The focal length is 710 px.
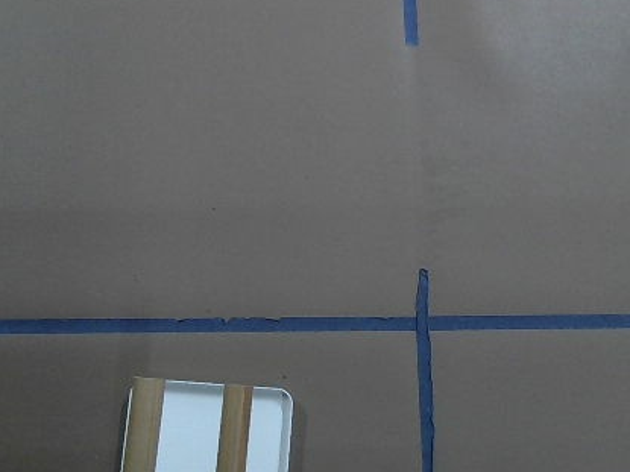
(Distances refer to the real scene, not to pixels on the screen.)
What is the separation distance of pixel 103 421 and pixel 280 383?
11.8cm

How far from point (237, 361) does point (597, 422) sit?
24.5cm

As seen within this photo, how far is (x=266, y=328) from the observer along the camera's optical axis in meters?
0.476

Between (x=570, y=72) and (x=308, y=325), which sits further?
(x=570, y=72)

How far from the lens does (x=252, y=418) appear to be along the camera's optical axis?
0.459m

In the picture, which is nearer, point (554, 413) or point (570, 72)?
point (554, 413)

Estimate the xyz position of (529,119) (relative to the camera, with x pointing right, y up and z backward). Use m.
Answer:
(0.155, 0.085, -0.520)

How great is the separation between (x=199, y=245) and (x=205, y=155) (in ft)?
0.214

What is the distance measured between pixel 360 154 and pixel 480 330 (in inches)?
5.89

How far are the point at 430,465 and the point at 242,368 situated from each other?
0.460ft

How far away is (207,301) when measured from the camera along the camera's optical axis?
0.479 m

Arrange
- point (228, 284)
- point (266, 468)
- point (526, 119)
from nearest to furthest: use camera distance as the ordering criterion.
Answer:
1. point (266, 468)
2. point (228, 284)
3. point (526, 119)

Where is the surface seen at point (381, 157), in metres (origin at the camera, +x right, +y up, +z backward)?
(0.048, 0.056, -0.509)

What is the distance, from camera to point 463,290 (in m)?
0.487

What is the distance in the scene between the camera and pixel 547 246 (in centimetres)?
49.7

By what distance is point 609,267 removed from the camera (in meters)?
0.494

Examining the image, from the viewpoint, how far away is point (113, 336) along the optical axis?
0.471 m

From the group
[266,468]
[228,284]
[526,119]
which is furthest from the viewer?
[526,119]

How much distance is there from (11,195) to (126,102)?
0.103m

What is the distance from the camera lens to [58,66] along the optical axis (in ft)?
1.696

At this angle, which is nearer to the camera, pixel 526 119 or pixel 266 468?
pixel 266 468

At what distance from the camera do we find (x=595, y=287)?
491mm

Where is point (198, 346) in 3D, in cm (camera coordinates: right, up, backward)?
(-7.9, -7.5, -47.1)
